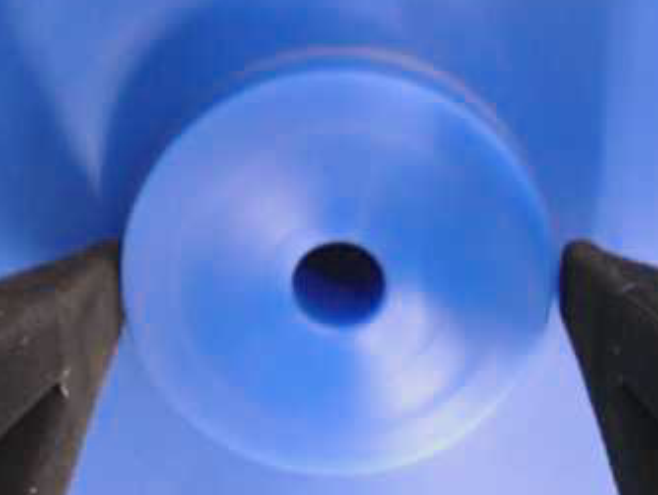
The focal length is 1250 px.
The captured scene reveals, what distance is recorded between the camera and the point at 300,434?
17.4 cm

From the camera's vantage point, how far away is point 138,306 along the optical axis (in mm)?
167

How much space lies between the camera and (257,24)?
0.549 ft

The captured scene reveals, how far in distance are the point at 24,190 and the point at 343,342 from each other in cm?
4.9

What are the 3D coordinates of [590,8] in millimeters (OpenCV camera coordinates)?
(36, -32, 169)

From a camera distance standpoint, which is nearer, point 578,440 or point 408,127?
point 408,127

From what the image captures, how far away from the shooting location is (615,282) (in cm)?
14.2

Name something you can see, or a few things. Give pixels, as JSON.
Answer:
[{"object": "small gear", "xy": [345, 52]}]

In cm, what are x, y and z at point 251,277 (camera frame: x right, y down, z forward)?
(-1.0, 0.4, 16.6)

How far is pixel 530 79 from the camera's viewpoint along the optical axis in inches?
6.74

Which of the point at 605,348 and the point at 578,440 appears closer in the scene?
the point at 605,348

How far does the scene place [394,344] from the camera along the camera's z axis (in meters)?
0.17

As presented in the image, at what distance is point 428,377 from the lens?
171 millimetres

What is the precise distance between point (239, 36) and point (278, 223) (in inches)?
1.02

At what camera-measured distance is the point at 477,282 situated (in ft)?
0.55

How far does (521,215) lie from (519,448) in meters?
0.04
